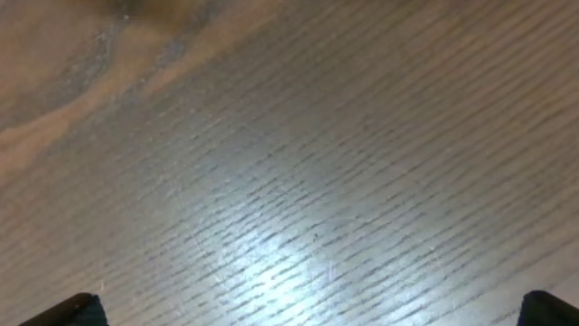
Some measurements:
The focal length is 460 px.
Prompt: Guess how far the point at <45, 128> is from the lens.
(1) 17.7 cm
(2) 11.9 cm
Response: 1

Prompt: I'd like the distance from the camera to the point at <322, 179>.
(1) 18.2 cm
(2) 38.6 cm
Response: 1

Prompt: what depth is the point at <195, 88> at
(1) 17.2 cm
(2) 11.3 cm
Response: 1

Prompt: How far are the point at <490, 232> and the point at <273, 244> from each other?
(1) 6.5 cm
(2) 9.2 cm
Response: 2

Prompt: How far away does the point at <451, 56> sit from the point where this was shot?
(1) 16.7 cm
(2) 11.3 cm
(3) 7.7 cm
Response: 1

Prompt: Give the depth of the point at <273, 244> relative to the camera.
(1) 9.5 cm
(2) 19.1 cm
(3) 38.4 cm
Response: 2

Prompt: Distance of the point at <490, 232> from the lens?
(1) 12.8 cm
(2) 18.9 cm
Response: 2

